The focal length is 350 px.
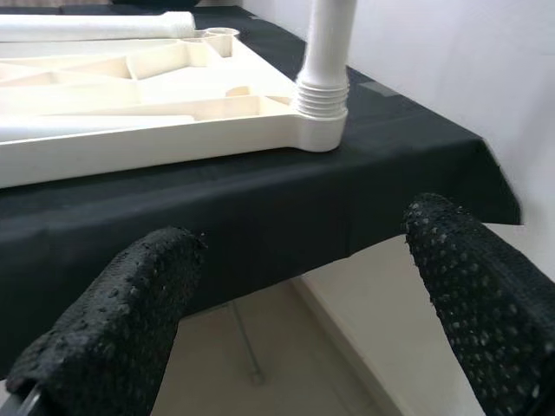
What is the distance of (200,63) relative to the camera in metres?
0.479

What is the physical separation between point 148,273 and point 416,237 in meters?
0.067

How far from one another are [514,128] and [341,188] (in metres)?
0.249

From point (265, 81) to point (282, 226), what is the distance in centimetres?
19.2

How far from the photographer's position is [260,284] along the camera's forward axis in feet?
1.004

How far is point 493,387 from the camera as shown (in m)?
0.067

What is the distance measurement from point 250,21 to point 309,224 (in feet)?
2.204

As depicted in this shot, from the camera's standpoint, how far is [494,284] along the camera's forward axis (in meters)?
0.066

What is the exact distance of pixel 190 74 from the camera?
1.474 ft

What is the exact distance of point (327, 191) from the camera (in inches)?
12.06

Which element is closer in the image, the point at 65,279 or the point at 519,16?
the point at 65,279

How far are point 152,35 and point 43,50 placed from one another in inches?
5.06

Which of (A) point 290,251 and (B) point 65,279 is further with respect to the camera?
(A) point 290,251

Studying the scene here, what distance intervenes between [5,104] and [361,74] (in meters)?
0.472

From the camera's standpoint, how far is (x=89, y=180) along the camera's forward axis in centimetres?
26.2

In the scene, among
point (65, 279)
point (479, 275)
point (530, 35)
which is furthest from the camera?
point (530, 35)

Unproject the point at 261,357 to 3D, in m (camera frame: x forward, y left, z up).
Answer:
(0.867, 0.053, -0.369)

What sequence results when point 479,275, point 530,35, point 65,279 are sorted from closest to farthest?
point 479,275, point 65,279, point 530,35

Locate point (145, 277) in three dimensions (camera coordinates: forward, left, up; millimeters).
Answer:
(69, 27, -14)

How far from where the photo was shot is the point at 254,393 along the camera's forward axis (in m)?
0.808

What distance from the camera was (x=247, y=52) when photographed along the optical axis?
46.0 centimetres

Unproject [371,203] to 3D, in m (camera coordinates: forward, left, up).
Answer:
(0.337, -0.084, 0.004)

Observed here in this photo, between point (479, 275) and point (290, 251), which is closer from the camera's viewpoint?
point (479, 275)
